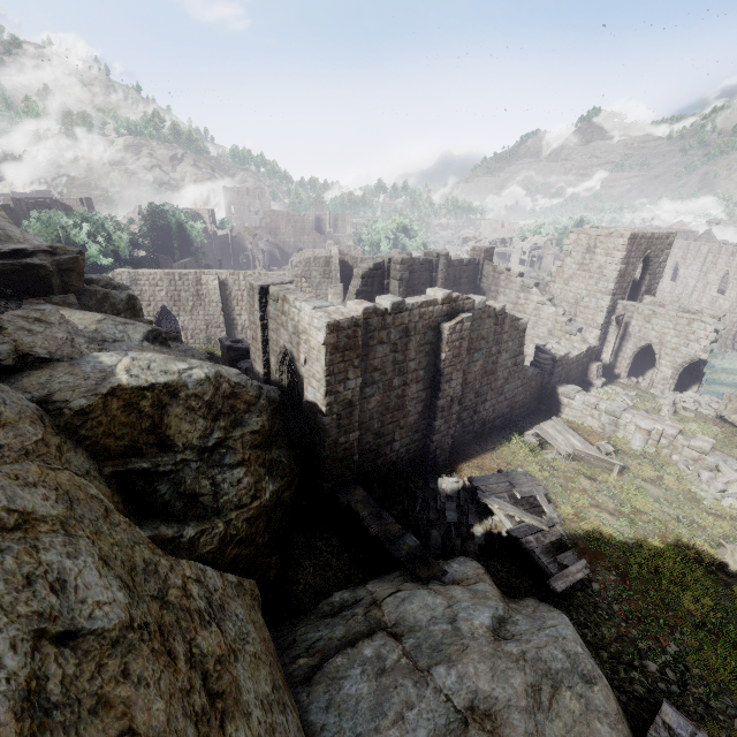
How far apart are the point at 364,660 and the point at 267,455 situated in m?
5.14

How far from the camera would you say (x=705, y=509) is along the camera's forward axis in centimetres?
1366

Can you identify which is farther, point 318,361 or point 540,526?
point 540,526

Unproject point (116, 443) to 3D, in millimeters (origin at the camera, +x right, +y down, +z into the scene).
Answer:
(-4745, 1422, 6949)

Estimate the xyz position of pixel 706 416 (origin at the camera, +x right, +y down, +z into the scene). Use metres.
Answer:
(19.20, 2.72, 20.94)

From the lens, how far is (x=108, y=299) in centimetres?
1579

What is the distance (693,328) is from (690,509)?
47.2 ft

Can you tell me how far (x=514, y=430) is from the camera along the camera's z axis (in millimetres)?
19172

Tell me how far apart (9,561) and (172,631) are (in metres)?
2.20

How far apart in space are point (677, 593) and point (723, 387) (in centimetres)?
3315

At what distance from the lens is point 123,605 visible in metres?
4.14

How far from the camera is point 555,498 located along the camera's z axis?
46.9ft

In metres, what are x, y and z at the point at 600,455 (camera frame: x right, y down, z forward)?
(10.02, 3.75, 15.91)

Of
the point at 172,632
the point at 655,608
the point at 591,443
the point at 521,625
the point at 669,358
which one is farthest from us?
the point at 669,358

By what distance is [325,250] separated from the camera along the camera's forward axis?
2721 inches

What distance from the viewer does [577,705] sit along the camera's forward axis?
6762 mm

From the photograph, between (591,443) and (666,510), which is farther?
(591,443)

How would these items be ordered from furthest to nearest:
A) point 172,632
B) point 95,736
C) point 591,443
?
point 591,443 → point 172,632 → point 95,736

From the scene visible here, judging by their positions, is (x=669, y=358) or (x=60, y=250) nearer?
(x=60, y=250)

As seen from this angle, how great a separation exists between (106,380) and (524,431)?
58.5 feet

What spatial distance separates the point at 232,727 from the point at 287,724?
4.62 ft

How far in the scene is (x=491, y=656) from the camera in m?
7.29

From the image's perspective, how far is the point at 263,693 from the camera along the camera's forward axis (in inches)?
210
